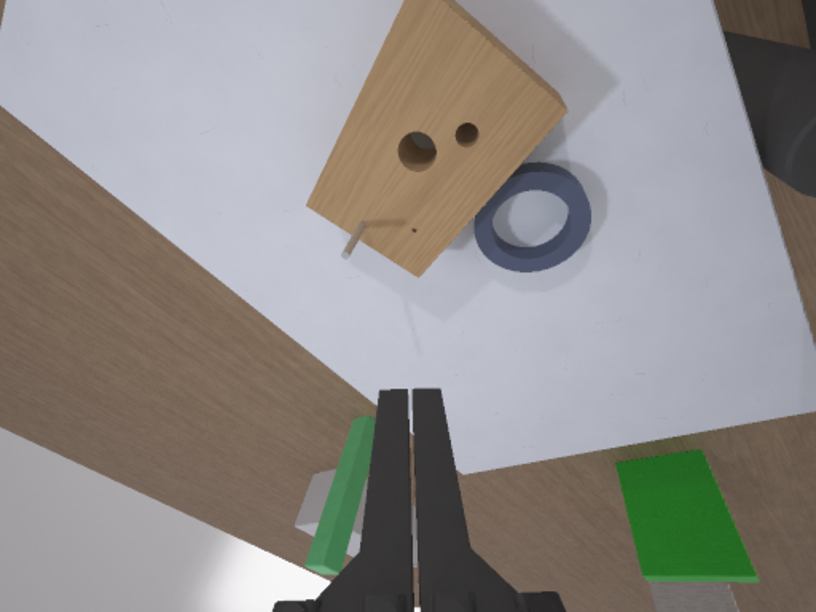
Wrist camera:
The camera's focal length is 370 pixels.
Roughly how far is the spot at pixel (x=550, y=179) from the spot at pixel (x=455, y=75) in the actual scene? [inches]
5

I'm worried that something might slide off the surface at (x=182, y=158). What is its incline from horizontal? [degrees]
0

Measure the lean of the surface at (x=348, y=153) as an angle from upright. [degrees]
90

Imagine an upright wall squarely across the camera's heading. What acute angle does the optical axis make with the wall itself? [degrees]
42

